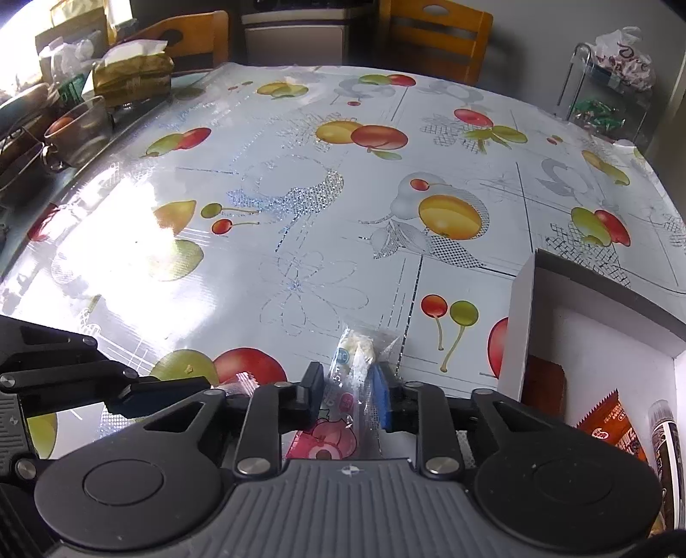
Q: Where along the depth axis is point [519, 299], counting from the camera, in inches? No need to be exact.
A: 7in
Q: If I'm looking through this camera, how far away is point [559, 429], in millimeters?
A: 60mm
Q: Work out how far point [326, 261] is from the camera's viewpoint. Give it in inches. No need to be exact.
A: 9in
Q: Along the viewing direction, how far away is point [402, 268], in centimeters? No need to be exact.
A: 22cm
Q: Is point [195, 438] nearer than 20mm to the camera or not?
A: No
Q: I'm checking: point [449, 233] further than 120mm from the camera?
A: Yes
